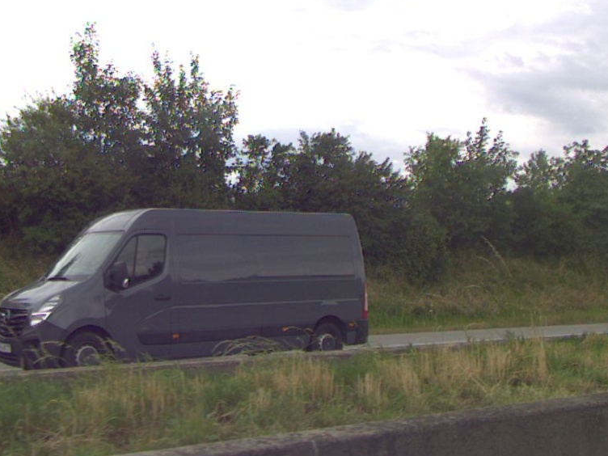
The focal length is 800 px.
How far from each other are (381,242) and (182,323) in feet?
14.2

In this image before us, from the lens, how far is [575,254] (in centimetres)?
3863

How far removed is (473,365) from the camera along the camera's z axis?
472 centimetres

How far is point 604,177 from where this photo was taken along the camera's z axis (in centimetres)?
4075

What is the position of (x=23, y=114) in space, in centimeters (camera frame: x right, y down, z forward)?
(-815, -321, 2228)

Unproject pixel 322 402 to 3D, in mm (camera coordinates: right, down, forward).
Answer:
(75, 777, 3758)

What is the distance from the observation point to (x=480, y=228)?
36568mm

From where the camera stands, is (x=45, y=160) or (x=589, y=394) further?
(x=45, y=160)

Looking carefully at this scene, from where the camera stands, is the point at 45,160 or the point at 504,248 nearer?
the point at 45,160

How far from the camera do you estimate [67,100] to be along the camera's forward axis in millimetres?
23623

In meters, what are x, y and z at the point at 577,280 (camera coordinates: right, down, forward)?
(11.04, 2.12, 35.66)

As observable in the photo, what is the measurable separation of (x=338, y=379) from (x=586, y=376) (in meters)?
1.72

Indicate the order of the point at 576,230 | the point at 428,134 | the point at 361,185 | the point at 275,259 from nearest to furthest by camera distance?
the point at 275,259 < the point at 361,185 < the point at 428,134 < the point at 576,230

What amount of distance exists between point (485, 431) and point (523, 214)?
3478 cm

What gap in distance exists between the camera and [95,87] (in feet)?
79.8

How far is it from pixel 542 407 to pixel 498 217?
32499 millimetres

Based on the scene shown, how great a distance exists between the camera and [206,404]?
11.9 feet

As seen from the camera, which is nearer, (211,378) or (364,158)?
(211,378)

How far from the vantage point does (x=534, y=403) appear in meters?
3.70

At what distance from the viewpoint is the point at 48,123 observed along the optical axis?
2214cm

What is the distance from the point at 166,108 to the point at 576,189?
22680mm

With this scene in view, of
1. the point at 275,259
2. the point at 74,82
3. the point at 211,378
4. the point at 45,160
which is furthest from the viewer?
the point at 74,82

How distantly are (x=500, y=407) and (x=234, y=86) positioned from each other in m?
25.2
